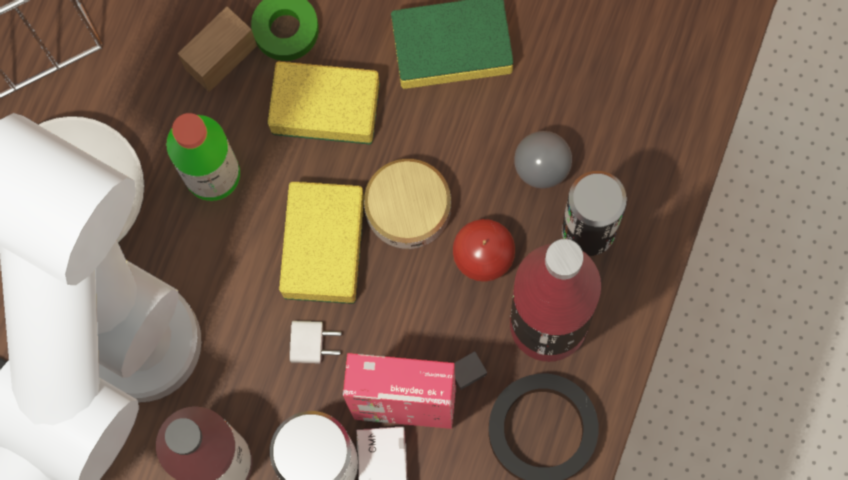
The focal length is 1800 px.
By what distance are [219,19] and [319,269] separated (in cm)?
27.3

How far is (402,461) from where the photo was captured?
169.8cm

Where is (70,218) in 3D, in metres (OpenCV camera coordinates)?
(-0.247, -0.015, 1.258)

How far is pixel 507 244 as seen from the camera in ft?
5.695

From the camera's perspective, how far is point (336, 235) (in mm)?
1750

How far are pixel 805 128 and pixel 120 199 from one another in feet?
4.696

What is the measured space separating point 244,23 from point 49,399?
52.7 centimetres

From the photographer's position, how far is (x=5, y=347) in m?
1.774

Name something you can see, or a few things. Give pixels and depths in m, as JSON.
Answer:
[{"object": "sponge", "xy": [324, 103], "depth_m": 1.783}]

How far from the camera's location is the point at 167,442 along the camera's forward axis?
1.530 m

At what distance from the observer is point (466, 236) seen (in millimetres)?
1735

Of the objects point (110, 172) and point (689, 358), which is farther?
point (689, 358)

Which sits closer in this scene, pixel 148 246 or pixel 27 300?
pixel 27 300

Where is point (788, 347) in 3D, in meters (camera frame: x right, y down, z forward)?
(0.494, 0.146, 2.446)

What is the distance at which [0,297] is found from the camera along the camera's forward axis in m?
1.785

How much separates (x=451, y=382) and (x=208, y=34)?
454 millimetres

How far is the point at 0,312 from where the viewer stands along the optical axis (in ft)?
5.845

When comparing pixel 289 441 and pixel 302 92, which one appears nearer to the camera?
pixel 289 441
